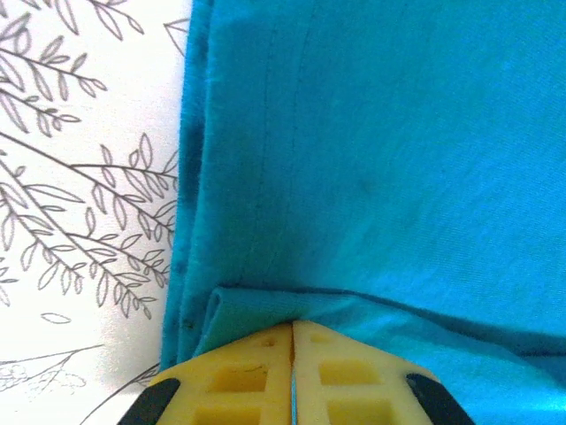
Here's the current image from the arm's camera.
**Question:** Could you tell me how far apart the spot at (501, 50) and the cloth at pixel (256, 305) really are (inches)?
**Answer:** 3.4 in

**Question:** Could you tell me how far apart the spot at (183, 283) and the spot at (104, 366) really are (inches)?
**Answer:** 1.1 in

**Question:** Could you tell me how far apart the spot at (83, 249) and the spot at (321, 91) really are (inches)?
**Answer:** 2.4 in

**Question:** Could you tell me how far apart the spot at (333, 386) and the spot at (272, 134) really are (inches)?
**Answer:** 2.0 in

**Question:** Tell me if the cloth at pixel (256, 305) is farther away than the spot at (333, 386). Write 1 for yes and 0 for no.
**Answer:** 1

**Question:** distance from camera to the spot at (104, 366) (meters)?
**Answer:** 0.082 m

